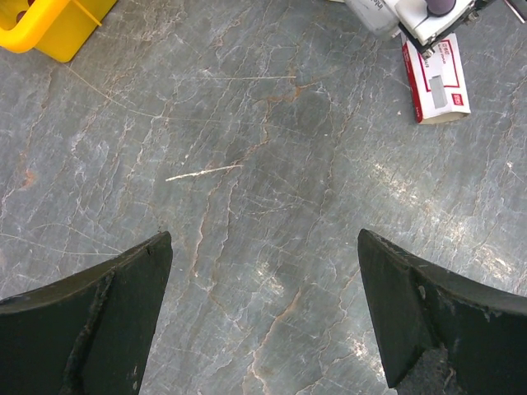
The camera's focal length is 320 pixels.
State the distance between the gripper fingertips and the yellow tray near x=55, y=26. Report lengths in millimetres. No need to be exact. 257 mm
